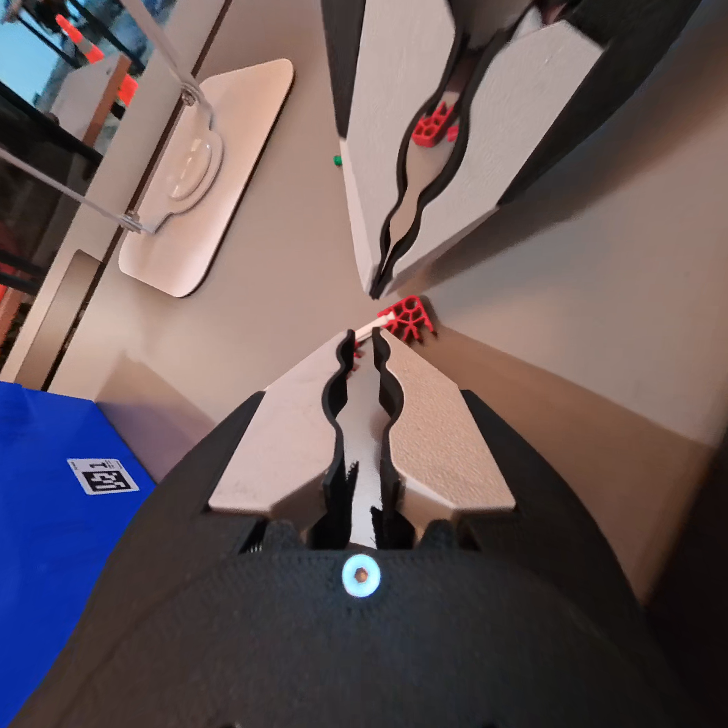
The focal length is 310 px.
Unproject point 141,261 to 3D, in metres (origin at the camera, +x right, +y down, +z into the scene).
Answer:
(-0.223, -0.102, 0.306)

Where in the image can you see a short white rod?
[368, 326]

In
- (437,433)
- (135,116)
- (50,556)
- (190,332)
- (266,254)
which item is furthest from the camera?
(135,116)

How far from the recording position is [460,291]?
14.9cm

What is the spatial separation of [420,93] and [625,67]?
0.170ft

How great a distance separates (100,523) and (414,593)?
19.7cm

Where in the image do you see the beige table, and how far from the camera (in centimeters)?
[275,283], 21.2 centimeters

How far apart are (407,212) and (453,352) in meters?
0.088

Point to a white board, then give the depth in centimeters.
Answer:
[252,118], 26.7 centimeters

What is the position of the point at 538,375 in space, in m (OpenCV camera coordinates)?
(0.072, 0.005, 0.126)

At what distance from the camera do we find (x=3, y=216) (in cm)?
88.7

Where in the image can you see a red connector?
(356,354)

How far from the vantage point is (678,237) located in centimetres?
11.4

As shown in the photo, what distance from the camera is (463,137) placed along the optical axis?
0.310 ft

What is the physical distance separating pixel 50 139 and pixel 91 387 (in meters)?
1.181

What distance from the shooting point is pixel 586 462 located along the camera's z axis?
0.369 ft

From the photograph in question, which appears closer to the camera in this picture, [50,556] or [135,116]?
[50,556]

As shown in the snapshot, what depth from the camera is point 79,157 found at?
1014mm

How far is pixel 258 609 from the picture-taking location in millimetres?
45

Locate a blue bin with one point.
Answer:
(51,532)

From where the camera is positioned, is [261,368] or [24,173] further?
[24,173]

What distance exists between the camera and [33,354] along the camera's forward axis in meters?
0.396
